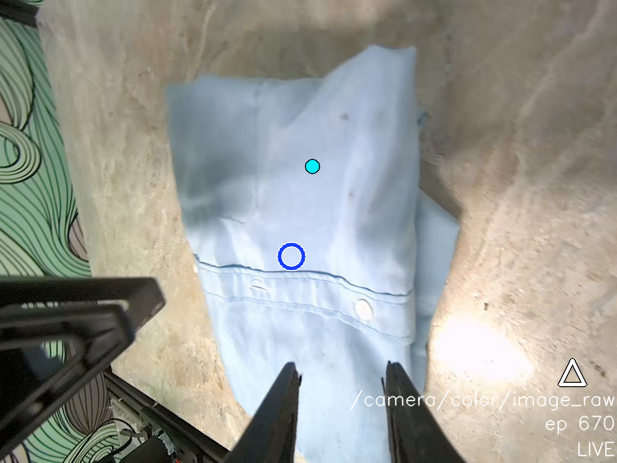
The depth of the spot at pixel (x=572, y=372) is 133 mm.
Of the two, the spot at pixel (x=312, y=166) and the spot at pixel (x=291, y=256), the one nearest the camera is the spot at pixel (x=312, y=166).
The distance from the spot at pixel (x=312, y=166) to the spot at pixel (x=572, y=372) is 184 mm.
